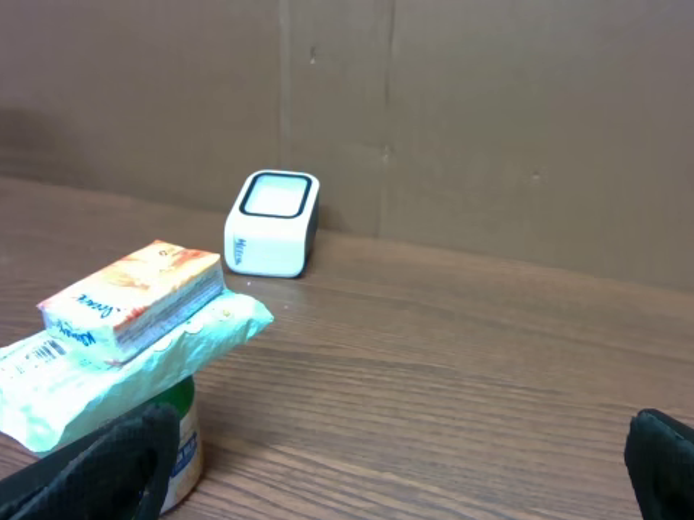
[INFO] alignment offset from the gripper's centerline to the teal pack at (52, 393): Left 0.155 m, then down 0.068 m.
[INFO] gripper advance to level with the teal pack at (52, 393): 0.089 m.
